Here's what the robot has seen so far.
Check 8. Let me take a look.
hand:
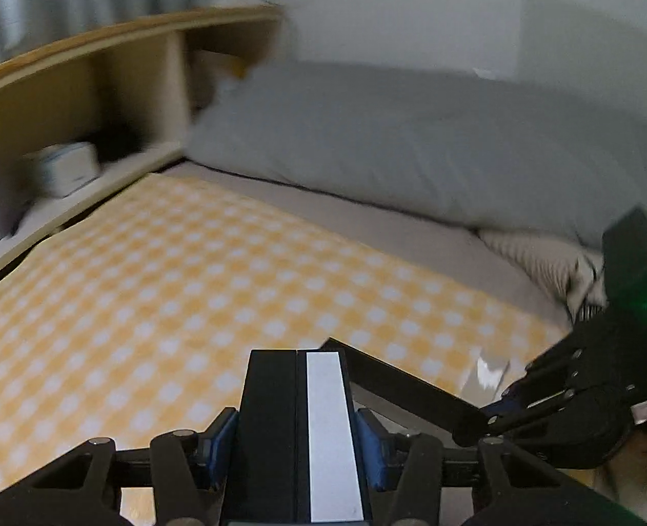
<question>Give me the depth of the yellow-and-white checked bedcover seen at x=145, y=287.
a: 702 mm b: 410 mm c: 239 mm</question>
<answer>b</answer>
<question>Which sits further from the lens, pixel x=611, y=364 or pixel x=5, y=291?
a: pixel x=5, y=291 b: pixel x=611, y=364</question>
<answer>a</answer>
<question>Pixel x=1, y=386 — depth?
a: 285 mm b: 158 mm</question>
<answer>a</answer>
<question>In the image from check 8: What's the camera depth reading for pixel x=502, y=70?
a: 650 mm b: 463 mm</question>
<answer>a</answer>
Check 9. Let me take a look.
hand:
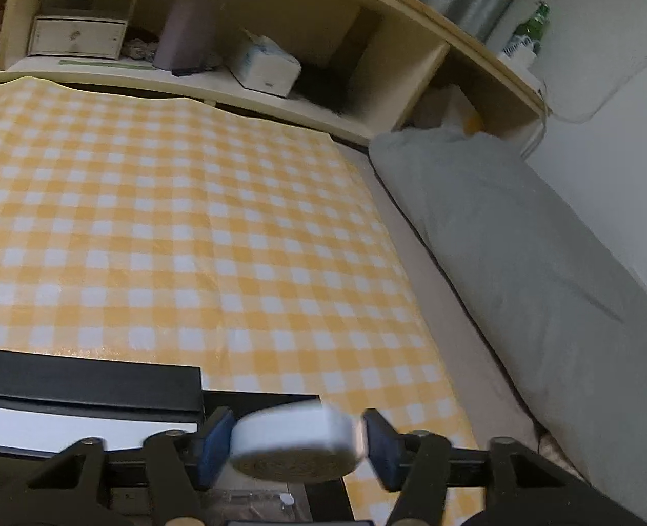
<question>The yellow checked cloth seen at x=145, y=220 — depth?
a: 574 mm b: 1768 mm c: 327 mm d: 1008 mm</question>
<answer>c</answer>
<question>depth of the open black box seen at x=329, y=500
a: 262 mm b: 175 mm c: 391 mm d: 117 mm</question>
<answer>b</answer>
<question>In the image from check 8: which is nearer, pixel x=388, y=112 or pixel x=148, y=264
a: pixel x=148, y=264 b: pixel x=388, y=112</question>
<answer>a</answer>
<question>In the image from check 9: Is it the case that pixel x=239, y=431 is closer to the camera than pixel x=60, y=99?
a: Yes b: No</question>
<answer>a</answer>
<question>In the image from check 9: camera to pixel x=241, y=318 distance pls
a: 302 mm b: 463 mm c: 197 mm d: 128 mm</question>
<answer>a</answer>
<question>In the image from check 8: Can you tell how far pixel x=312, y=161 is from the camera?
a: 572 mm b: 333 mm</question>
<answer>a</answer>
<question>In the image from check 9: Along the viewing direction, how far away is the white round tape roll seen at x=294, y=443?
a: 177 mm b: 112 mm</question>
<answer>b</answer>
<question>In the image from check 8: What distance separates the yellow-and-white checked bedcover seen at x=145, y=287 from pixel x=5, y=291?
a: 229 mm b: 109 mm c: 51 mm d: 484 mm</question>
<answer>a</answer>
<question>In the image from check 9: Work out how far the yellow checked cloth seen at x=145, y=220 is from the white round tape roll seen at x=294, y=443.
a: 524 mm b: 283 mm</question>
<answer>b</answer>
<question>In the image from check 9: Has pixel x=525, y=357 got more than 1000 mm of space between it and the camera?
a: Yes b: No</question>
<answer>b</answer>
